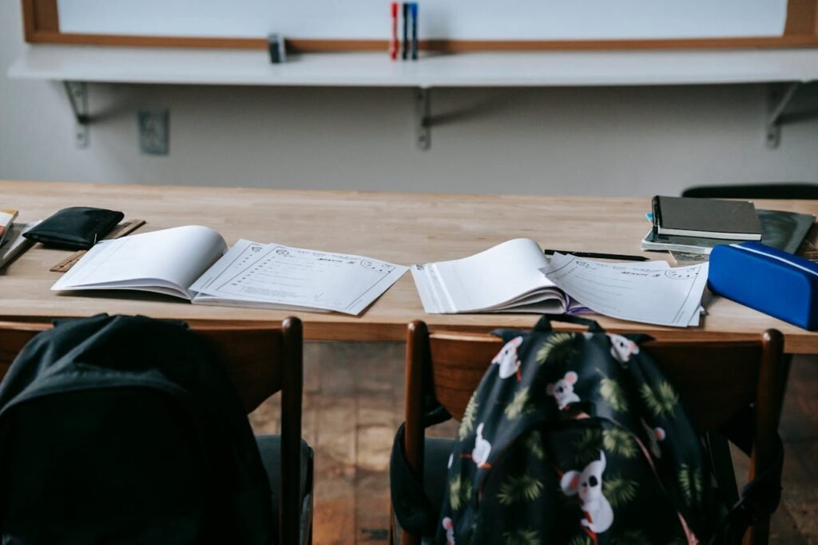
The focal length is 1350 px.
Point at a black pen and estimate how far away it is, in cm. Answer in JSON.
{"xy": [598, 256], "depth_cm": 174.4}
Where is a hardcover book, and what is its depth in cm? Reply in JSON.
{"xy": [706, 217], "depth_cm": 181.1}
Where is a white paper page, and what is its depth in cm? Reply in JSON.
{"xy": [296, 279], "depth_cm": 164.4}
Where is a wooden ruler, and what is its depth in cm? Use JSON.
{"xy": [110, 236], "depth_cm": 178.3}
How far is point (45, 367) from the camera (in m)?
1.324
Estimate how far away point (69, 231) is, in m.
1.741
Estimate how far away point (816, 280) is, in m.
1.517
